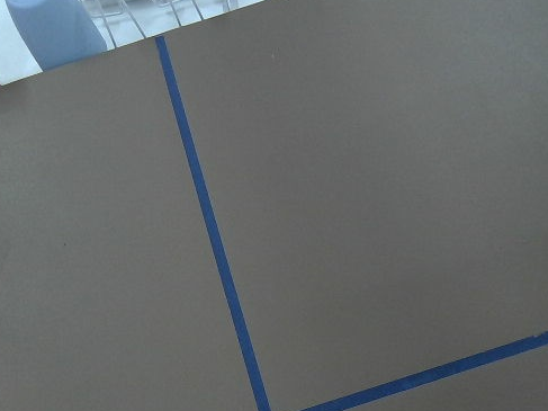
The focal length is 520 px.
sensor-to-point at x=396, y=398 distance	16.8 inches.
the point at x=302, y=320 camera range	17.8 inches.
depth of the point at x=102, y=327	18.3 inches.
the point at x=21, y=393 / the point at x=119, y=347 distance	3.7 inches.
